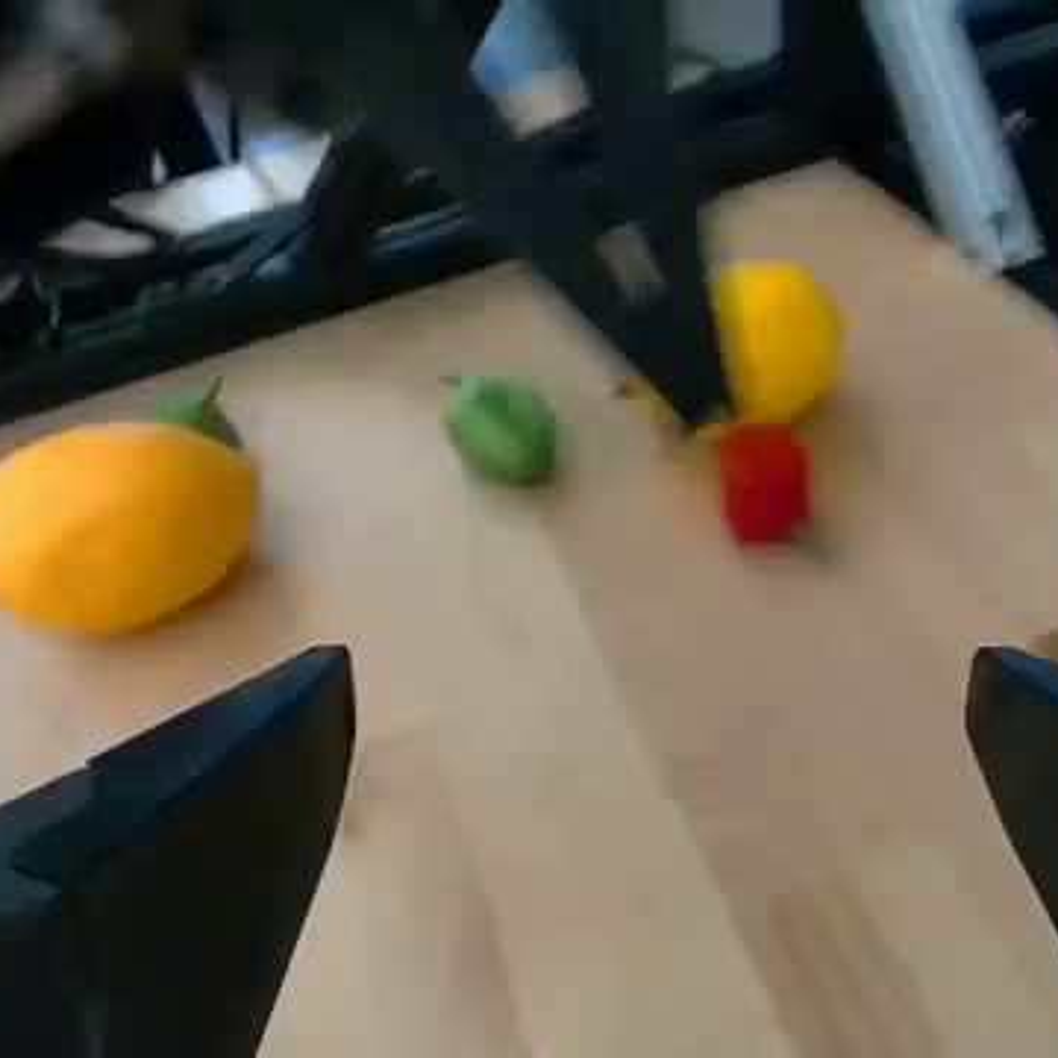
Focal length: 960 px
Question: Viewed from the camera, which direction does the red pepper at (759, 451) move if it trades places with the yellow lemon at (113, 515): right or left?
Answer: left

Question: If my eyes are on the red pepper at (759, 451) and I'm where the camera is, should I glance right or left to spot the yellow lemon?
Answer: left

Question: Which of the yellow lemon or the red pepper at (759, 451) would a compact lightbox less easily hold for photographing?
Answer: the yellow lemon

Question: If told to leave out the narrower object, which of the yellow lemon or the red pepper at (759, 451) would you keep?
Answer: the yellow lemon

